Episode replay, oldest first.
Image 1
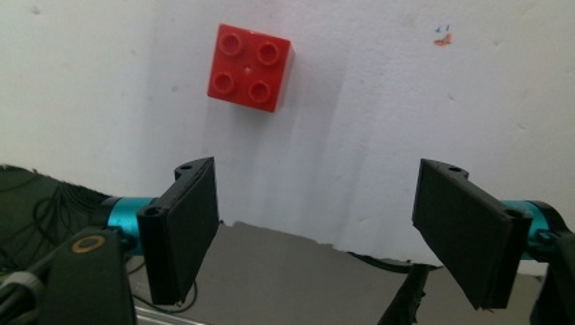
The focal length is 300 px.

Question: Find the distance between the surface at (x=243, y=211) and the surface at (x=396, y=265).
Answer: Close to 10.1 cm.

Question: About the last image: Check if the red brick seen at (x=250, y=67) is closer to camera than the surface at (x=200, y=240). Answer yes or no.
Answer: no

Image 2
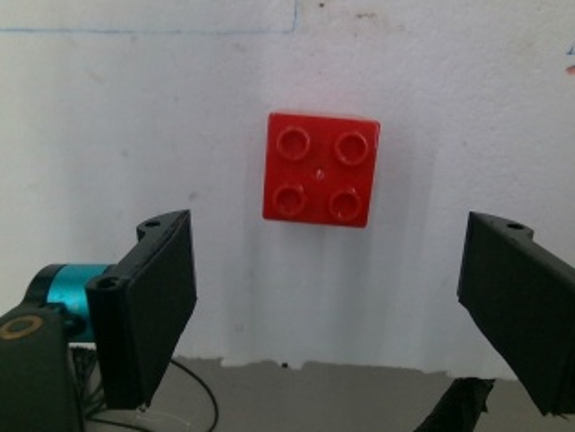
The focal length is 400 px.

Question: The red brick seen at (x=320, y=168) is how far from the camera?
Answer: Looks like 11.0 cm.

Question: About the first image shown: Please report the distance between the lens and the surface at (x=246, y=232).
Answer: Estimated at 18.4 cm.

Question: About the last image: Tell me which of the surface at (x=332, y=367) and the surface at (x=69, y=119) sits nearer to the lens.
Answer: I'd say the surface at (x=69, y=119).

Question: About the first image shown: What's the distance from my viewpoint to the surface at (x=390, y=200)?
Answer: I'd estimate 17.3 cm.

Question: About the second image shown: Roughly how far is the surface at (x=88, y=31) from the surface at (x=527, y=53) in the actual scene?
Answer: Roughly 15.5 cm in a straight line.

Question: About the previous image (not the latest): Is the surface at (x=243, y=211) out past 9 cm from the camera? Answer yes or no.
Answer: yes

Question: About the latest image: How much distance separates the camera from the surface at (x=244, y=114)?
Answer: Somewhere near 14.6 cm.

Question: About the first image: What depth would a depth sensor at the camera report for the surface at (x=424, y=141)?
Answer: 16.4 cm from the camera.

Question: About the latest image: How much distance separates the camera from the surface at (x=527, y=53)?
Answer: It's roughly 13.7 cm from the lens.

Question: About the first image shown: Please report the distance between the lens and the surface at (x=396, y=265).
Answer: Somewhere near 18.4 cm.

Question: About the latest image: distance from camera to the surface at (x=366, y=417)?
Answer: The camera is 17.8 cm from the surface at (x=366, y=417).

